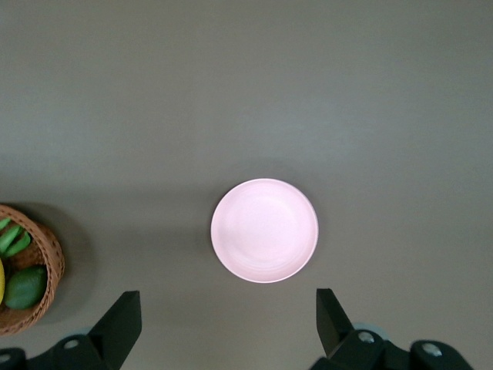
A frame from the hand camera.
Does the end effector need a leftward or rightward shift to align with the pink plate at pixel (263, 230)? right
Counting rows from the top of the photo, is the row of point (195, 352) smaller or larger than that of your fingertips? larger
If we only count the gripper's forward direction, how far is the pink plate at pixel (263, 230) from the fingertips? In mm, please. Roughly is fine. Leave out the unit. 401
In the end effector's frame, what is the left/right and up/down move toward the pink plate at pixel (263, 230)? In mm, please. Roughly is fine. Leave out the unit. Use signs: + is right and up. [44, -71]
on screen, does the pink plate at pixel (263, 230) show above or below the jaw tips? above
